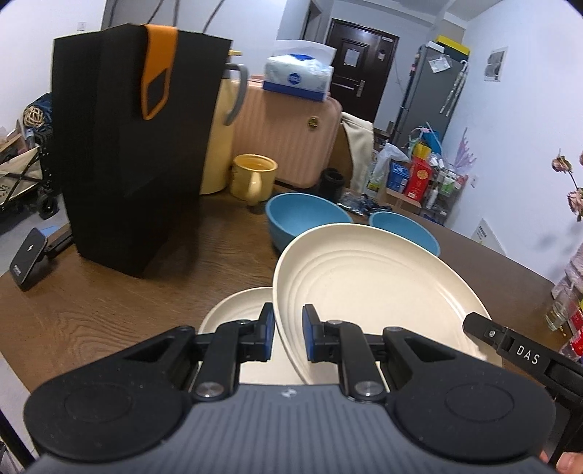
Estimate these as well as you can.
<question>depth of pixel column 182, row 252
a: 29in b: 17in c: 52in d: 91in</question>
<answer>b</answer>
<question>What's the camera's distance to pixel column 347, row 232?
a: 2in b: 9in c: 4in</question>
<answer>b</answer>
<question>Checking: how far is pixel column 379, row 105 from pixel column 405, row 23?
a: 43in b: 68in</question>
<answer>b</answer>
<question>What's the distance to pixel column 446, row 283 from the camera position?
a: 18in b: 4in c: 9in</question>
<answer>c</answer>
<question>Of pixel column 351, row 139 and pixel column 405, row 23, which has the smaller depth?
a: pixel column 351, row 139 b: pixel column 405, row 23</question>
<answer>a</answer>
<question>Please tell me the depth of pixel column 351, row 90 as seen from the camera.
a: 84in b: 168in</question>
<answer>b</answer>
